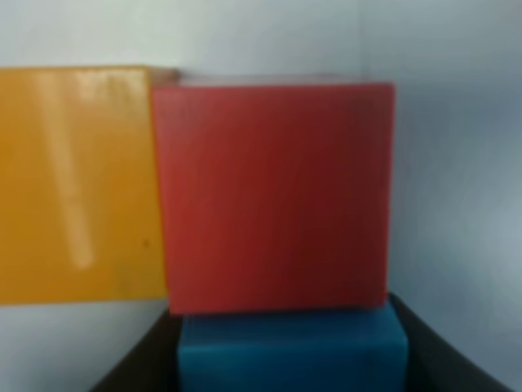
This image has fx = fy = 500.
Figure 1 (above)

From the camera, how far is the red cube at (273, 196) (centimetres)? 8.8
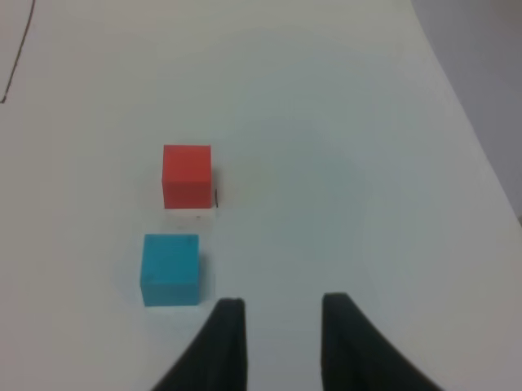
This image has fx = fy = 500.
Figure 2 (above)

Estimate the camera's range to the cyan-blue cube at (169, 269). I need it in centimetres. 35.7
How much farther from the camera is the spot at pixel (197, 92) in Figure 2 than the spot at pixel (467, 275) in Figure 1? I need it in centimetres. 39.0
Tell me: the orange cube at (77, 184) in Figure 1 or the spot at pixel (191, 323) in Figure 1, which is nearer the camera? orange cube at (77, 184) in Figure 1
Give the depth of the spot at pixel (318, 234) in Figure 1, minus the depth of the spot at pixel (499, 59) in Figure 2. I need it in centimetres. -41.4
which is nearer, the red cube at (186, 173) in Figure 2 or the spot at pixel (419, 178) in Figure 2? red cube at (186, 173) in Figure 2
